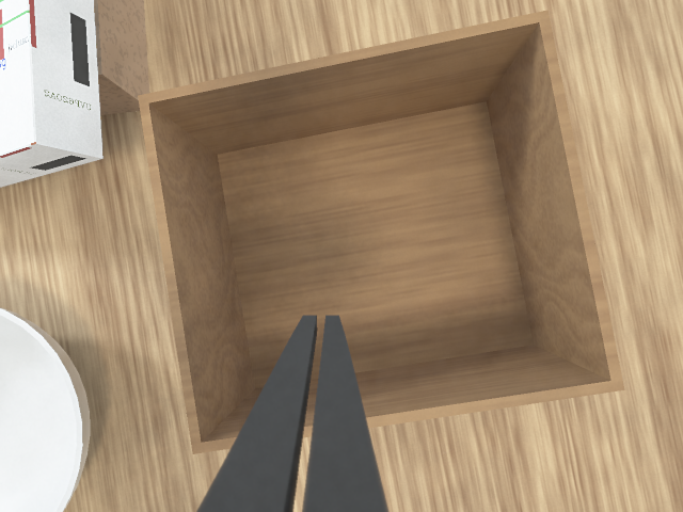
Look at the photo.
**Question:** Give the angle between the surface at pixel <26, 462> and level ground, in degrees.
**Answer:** 0 deg

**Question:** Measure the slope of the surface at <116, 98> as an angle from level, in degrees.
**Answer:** 90 deg

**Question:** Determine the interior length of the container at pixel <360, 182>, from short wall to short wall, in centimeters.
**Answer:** 15 centimeters

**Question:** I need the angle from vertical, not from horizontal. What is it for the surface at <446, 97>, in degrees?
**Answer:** 0 deg

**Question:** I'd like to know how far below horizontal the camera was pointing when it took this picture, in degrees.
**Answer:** 85 deg

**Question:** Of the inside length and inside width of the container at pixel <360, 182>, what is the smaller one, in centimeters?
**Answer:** 13 centimeters

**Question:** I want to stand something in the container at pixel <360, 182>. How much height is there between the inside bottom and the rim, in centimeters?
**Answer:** 7 centimeters

